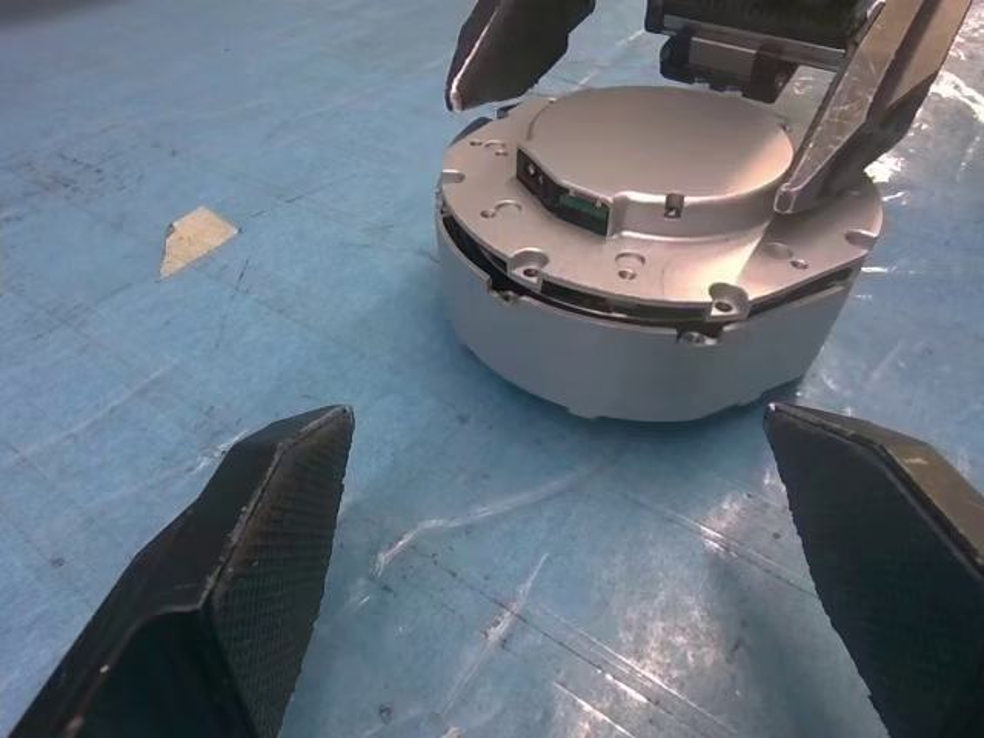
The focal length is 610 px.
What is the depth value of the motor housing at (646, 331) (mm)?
It's about 104 millimeters away.
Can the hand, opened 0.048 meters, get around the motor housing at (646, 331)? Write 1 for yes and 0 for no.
0
